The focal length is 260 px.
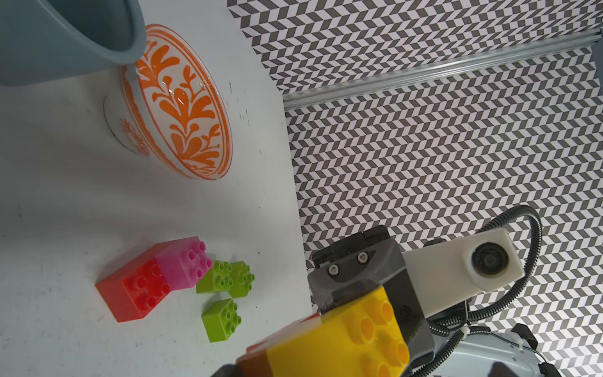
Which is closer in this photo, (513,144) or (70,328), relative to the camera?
(70,328)

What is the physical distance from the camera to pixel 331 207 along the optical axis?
0.791 meters

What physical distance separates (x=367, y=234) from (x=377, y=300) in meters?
0.100

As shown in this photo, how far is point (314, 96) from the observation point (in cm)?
84.8

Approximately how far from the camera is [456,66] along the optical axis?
758mm

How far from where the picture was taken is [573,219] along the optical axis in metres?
0.599

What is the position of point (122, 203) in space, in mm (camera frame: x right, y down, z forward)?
(-143, 15, 248)

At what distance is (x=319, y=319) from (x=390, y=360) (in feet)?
0.098

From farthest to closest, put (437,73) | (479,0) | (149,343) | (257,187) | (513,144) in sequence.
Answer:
1. (437,73)
2. (513,144)
3. (479,0)
4. (257,187)
5. (149,343)

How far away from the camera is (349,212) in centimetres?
77.3

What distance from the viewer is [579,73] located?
669mm

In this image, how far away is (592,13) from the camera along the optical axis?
0.628 m

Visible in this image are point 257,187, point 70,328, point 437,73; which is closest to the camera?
point 70,328

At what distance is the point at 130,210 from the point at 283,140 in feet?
1.765

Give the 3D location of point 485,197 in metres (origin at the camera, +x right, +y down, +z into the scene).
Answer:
(0.529, 0.020, 0.674)

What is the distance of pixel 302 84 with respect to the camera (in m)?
0.832

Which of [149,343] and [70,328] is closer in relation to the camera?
[70,328]

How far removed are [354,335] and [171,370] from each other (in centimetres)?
23.6

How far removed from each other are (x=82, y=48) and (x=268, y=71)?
64.8 centimetres

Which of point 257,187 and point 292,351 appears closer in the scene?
point 292,351

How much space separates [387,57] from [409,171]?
0.304m

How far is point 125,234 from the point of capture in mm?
243

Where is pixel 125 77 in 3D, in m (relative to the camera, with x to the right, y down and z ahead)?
(-0.116, -0.068, 0.215)
